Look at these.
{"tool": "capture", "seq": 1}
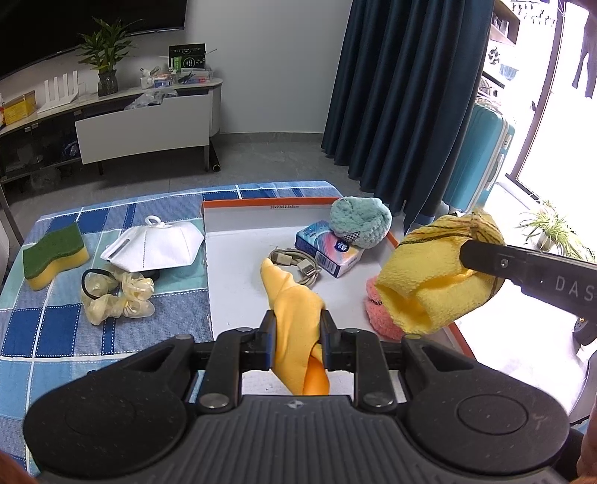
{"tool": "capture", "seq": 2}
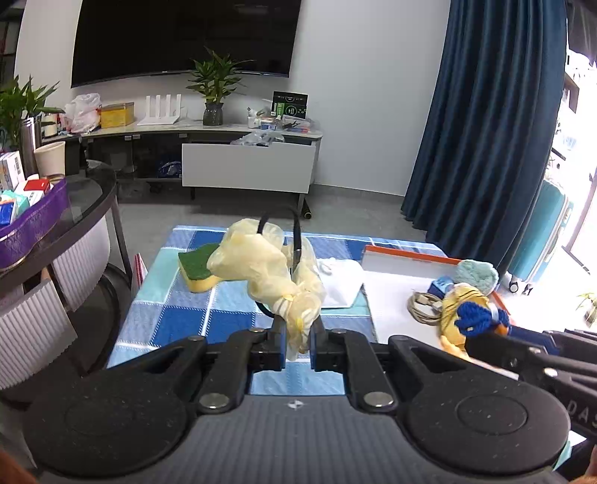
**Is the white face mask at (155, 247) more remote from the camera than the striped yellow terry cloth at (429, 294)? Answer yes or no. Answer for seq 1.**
Yes.

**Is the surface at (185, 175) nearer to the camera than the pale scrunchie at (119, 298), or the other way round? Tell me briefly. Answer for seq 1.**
the pale scrunchie at (119, 298)

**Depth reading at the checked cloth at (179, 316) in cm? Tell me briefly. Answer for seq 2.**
34.0 cm.

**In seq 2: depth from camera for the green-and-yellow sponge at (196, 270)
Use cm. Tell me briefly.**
About 38.3 cm from the camera.

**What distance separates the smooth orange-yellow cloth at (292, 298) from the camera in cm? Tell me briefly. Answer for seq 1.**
15.0 cm.

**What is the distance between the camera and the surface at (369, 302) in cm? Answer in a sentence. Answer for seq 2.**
That's 41.0 cm.

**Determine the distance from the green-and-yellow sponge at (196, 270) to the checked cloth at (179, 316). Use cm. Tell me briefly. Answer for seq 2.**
7.4 cm

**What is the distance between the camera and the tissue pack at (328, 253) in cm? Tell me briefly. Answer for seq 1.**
Around 33.1 cm.

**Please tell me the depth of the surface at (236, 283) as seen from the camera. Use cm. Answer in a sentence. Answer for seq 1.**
The camera is 30.8 cm from the surface at (236, 283).

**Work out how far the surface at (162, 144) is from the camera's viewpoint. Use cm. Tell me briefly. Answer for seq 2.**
Depth: 122.5 cm.

